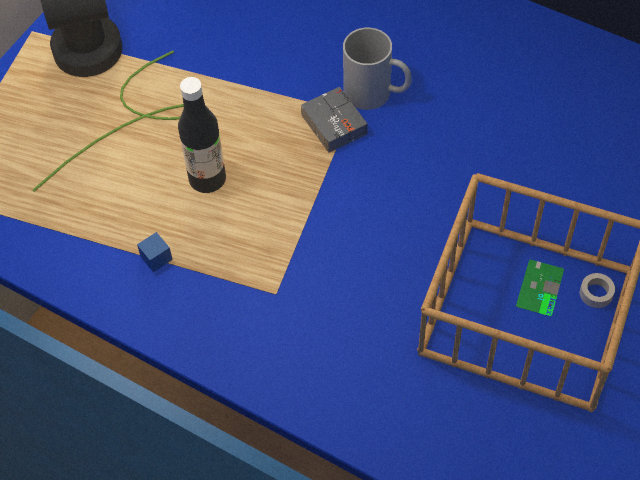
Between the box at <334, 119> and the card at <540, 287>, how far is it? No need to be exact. 0.4 meters.
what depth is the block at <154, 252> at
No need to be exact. 1.8 meters.
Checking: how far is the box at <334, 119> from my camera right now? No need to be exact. 2.0 meters.
